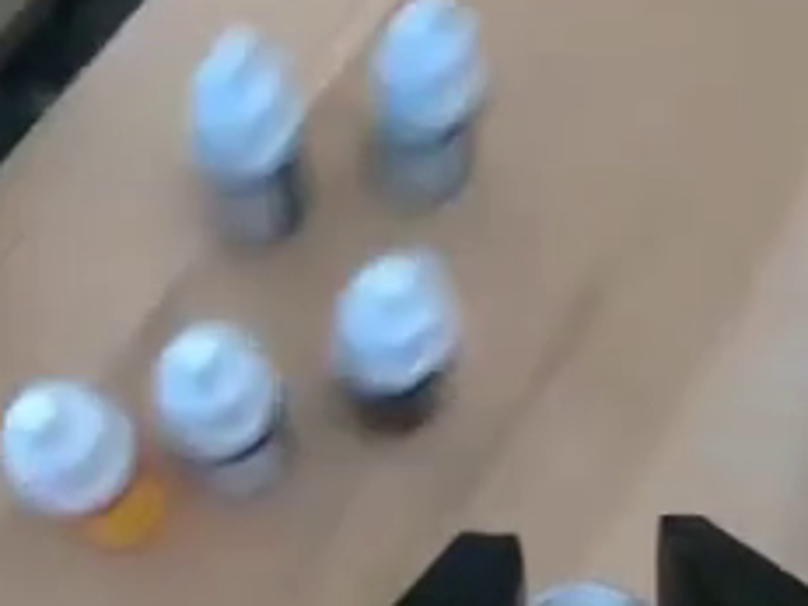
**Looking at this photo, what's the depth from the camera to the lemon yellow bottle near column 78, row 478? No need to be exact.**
17 cm.

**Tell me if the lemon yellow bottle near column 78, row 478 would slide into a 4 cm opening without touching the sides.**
Yes.

